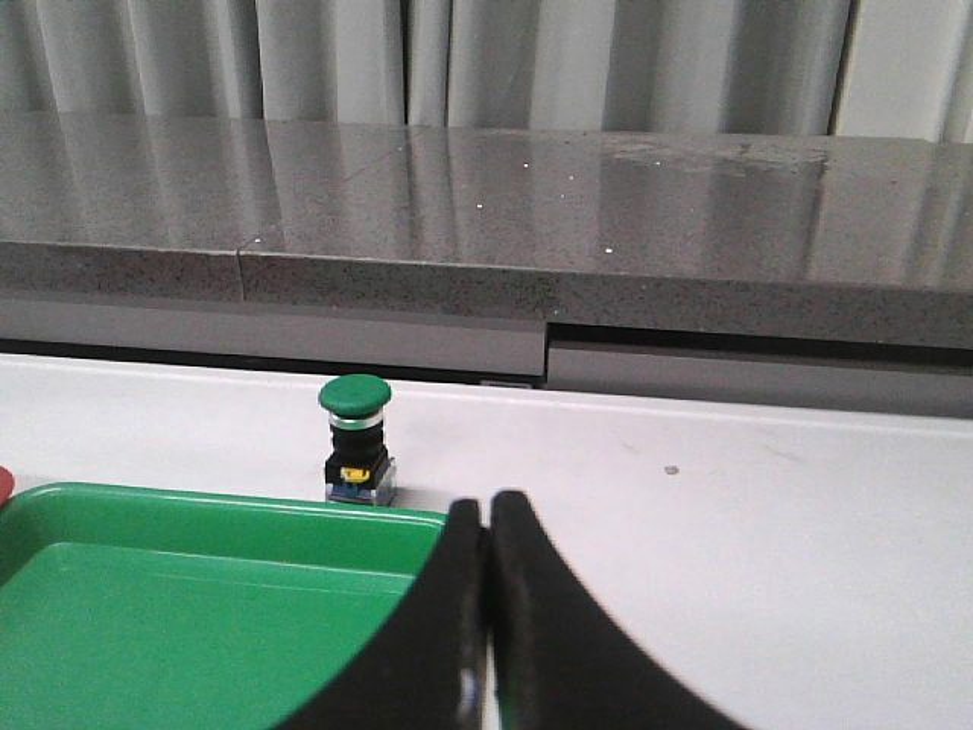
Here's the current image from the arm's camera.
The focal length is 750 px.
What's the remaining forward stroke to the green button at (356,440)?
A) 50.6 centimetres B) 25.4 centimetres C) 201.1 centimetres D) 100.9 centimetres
B) 25.4 centimetres

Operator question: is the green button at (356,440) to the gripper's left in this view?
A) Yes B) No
A) Yes

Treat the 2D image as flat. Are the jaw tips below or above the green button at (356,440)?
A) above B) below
B) below

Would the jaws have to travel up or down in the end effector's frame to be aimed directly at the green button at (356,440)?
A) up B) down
B) down

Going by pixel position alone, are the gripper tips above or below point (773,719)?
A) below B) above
B) above

